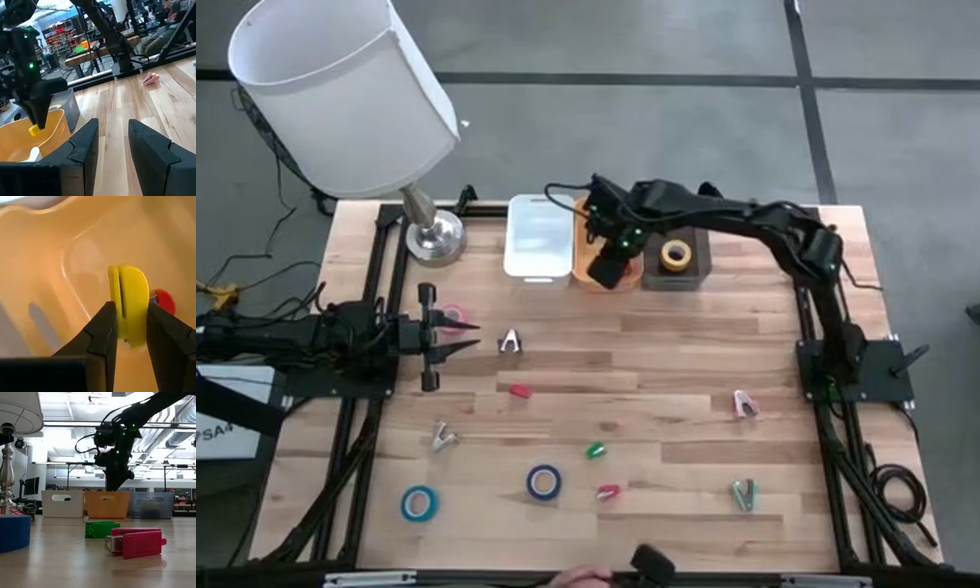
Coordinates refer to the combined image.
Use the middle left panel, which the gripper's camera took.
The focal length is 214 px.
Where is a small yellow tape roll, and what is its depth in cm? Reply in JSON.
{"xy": [127, 306], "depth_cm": 9.7}
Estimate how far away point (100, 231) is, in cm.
17.7
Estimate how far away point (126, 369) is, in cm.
17.0
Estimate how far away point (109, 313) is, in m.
0.090
